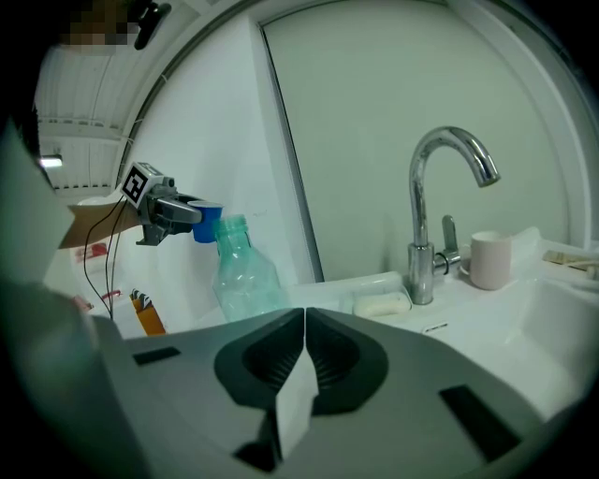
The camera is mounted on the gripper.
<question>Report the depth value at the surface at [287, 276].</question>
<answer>0.344 m</answer>
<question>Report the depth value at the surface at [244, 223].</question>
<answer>0.245 m</answer>
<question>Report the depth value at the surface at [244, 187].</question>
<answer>0.354 m</answer>
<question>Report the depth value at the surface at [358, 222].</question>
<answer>0.402 m</answer>
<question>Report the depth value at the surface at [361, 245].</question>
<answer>0.407 m</answer>
